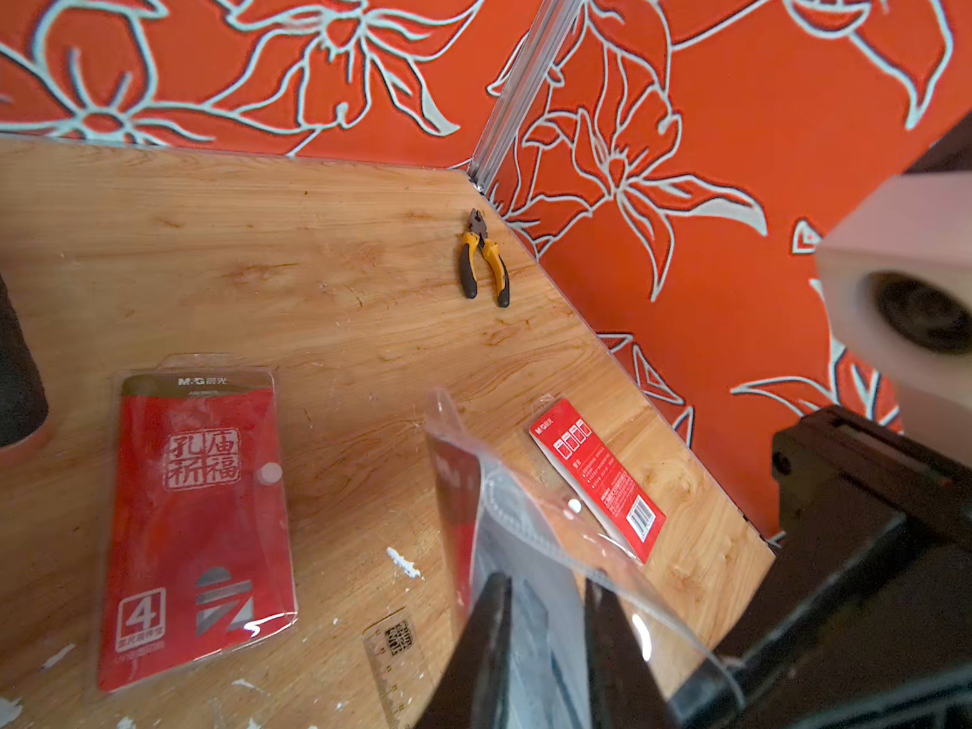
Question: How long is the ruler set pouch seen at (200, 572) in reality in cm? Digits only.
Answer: 16.4

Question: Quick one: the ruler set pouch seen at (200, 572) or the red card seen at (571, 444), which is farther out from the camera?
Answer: red card

